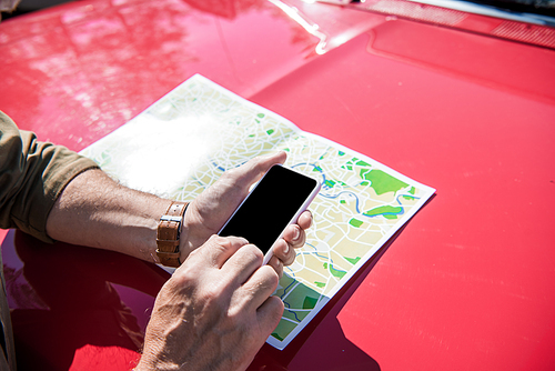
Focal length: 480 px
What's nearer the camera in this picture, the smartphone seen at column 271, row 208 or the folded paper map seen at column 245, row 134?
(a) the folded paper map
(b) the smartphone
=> (b) the smartphone
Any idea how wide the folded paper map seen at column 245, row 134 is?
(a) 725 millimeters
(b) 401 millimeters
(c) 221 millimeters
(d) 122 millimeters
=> (b) 401 millimeters
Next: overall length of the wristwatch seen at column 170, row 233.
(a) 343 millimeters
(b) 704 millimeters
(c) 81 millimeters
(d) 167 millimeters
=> (c) 81 millimeters
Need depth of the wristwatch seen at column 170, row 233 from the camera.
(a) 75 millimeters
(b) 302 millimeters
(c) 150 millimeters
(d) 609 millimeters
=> (d) 609 millimeters
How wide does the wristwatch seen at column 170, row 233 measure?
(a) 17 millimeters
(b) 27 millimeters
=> (b) 27 millimeters
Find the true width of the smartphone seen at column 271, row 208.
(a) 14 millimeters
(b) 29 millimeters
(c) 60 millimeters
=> (c) 60 millimeters
